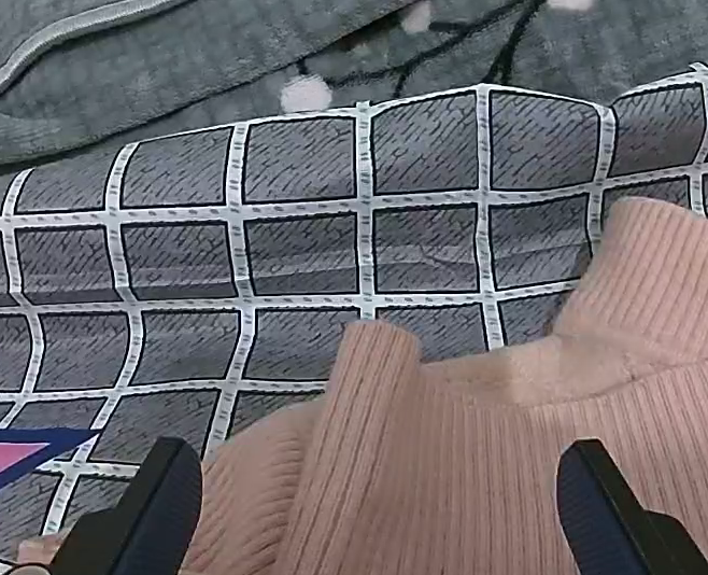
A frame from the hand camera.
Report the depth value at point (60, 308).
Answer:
It's 22.8 cm away.
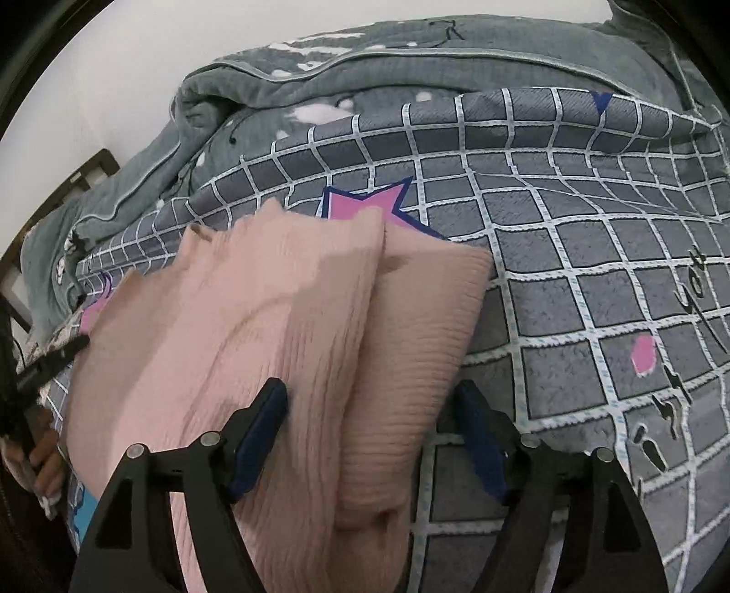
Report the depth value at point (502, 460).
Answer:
It's 6.4 cm away.
